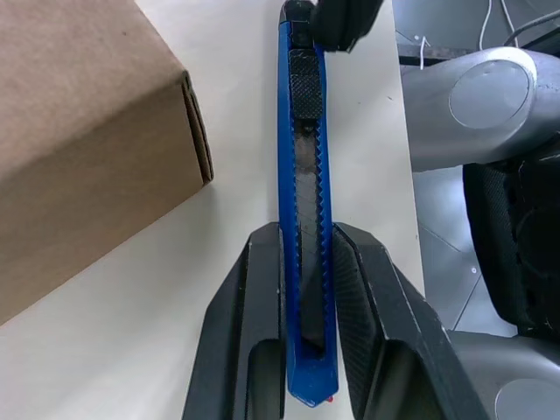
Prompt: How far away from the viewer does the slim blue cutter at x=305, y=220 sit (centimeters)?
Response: I'd estimate 9.6cm.

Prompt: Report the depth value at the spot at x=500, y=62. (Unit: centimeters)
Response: Its depth is about 24.3cm.

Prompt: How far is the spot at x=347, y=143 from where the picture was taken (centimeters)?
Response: Its depth is about 12.2cm.

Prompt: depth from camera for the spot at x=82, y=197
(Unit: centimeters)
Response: The depth is 6.5cm.

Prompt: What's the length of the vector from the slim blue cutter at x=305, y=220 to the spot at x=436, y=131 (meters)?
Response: About 0.227m apart.

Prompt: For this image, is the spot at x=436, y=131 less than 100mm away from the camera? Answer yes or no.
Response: No.

